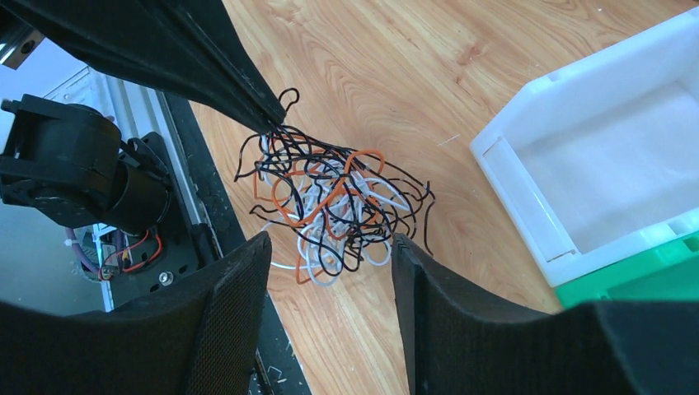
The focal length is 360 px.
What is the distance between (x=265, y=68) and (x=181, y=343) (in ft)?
1.330

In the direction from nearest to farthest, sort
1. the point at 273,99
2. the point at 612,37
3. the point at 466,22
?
the point at 273,99 < the point at 612,37 < the point at 466,22

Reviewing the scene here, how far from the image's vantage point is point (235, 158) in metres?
0.387

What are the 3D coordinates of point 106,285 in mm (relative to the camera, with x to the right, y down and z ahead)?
(-253, 96, 371)

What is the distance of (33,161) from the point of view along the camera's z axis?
251mm

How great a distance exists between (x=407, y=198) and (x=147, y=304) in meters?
0.257

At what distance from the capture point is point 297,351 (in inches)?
11.50

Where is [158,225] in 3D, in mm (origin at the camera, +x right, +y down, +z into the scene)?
(-196, 31, 368)

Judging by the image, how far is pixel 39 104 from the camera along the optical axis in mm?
263

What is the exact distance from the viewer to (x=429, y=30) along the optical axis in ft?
1.220

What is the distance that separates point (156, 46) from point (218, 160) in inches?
11.70

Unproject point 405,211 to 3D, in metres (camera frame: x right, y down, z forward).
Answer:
(0.051, 0.013, 0.308)

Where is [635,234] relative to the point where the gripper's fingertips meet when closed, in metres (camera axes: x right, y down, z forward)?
(0.160, 0.001, 0.038)

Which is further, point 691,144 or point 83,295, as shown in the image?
point 83,295

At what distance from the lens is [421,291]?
0.302 ft

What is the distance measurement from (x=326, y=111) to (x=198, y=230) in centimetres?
18.1

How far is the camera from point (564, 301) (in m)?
0.223

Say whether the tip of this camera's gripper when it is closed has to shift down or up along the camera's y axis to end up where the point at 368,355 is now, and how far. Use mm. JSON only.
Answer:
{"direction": "down", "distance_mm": 106}

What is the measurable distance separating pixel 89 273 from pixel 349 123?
326 mm

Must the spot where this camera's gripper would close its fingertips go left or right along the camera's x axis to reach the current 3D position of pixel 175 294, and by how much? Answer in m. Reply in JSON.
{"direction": "left", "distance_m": 0.034}

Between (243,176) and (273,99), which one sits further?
(243,176)

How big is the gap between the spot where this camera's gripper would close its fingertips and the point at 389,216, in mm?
164

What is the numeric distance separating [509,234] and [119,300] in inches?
14.76

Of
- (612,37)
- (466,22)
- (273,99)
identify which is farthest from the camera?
(466,22)

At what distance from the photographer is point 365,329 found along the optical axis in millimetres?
283

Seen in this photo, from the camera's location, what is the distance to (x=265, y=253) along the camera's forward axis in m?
0.137

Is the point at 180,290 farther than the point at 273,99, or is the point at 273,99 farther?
the point at 273,99
